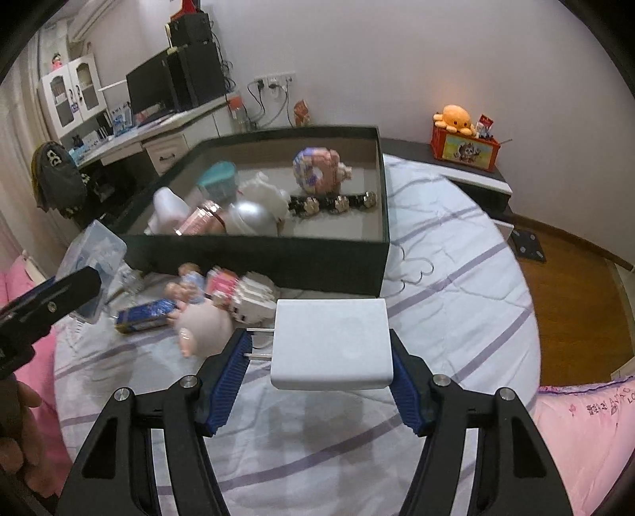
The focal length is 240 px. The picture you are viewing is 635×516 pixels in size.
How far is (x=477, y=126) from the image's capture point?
0.871m

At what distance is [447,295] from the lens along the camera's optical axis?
0.563 ft

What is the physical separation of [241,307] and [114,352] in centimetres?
14.8

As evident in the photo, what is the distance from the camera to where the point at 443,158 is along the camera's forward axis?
3.109ft

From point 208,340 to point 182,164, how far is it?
0.936ft

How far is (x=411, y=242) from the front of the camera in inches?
8.33

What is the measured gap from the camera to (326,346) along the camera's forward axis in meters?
0.092

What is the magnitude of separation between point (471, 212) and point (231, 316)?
0.267m

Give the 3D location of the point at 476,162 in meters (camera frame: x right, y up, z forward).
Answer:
(0.784, 0.524, 0.889)

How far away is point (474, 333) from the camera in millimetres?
148

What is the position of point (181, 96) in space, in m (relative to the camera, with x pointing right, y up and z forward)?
(-0.666, 0.893, 0.866)

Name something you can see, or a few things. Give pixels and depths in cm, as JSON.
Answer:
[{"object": "bed", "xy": [457, 254], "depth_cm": 19.6}]

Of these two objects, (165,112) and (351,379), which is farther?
(165,112)

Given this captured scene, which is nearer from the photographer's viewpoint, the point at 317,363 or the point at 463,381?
the point at 317,363

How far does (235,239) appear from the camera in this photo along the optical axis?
0.521ft

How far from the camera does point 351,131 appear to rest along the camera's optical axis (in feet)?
0.955

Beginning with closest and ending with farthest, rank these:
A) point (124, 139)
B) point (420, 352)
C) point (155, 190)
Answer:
point (420, 352) → point (155, 190) → point (124, 139)

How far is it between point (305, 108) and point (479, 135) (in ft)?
2.968
